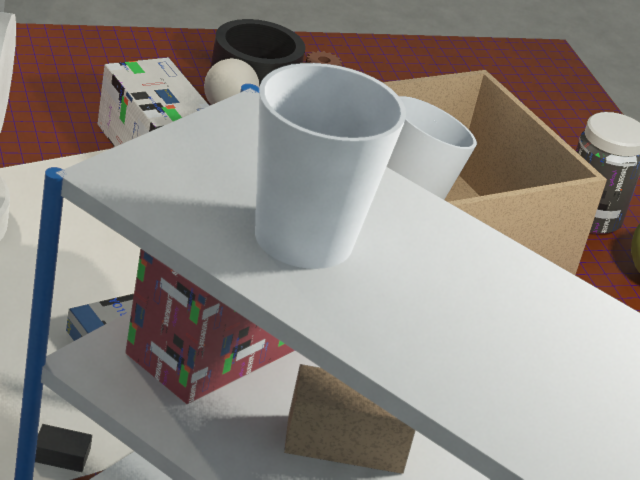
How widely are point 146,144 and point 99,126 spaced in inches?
23.89

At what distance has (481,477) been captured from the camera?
1058 mm

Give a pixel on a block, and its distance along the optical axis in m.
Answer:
[63,447], 1.223 m

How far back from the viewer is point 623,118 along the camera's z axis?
1613mm

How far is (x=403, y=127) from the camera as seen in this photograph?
1466mm

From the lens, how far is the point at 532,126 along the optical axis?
5.104 ft

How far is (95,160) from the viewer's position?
1.009 metres

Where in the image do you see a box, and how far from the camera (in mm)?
[343, 425], 1027 mm

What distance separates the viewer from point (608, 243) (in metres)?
1.624

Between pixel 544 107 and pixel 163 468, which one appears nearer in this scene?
pixel 163 468

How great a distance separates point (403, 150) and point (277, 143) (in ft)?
1.868

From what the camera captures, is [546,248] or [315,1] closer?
[546,248]

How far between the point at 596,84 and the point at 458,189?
1.104 feet

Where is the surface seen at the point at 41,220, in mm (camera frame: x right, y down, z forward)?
(-171, -12, 1005)

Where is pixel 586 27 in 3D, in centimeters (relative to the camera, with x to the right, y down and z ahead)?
(65.4, -52.2, 402.7)

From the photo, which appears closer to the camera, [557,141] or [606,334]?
[606,334]

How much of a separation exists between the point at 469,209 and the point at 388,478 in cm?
42.1

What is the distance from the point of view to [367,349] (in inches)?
35.53

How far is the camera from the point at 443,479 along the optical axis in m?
1.050
